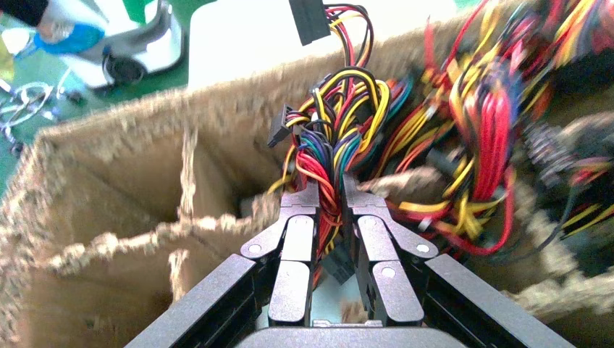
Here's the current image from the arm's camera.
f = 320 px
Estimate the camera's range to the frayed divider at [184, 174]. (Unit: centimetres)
19.9
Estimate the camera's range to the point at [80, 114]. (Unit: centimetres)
166.7
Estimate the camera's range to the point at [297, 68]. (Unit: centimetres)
21.2
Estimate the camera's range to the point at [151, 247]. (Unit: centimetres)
18.5
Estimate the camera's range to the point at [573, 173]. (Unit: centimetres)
16.8
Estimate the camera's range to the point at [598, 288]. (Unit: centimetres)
14.3
